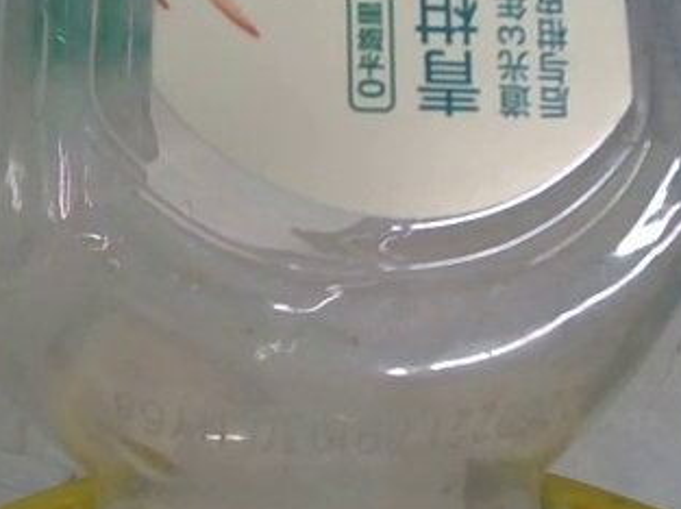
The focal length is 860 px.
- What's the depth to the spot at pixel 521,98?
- Roughly 0.060 m
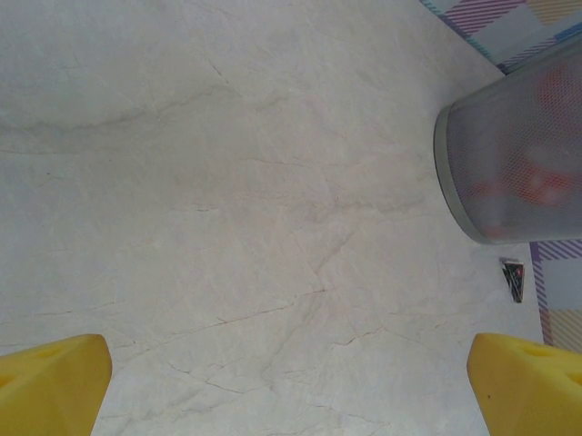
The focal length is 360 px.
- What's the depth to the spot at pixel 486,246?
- Roughly 0.505 m
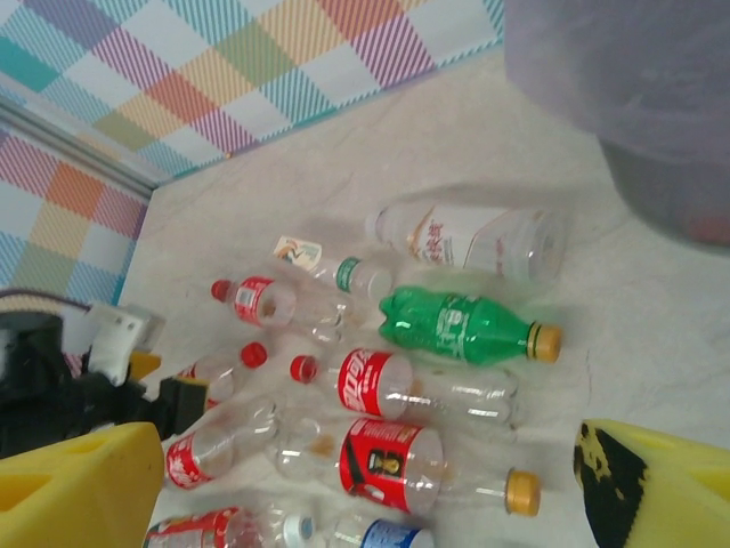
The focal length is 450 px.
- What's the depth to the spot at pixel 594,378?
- Roughly 0.359 m
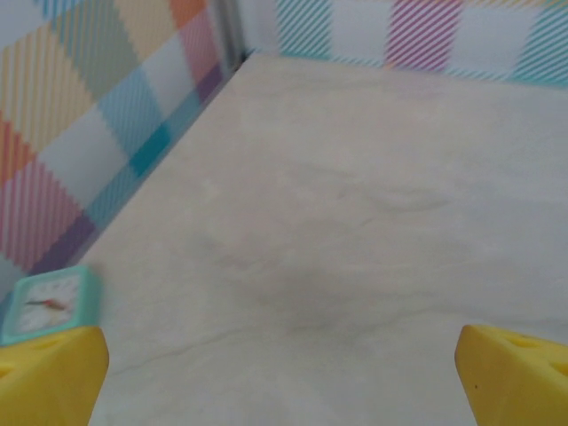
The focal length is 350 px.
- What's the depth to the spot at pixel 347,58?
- Roughly 0.549 m
